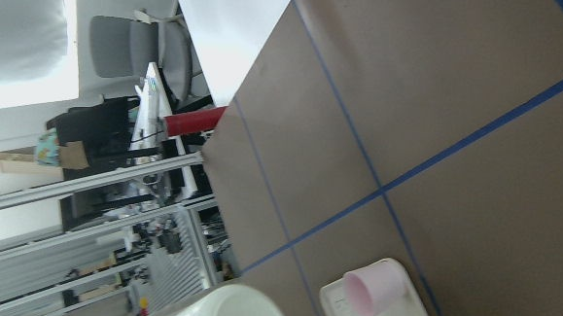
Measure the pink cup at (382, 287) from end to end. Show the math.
Real size ≈ 9.7 cm
Opposite edges: (347, 300), (403, 280)
Size in pixels = √((403 - 347)² + (300 - 280)²) = 59 px
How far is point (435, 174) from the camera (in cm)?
63.5
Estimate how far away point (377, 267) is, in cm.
70.9
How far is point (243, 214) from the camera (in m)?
1.26
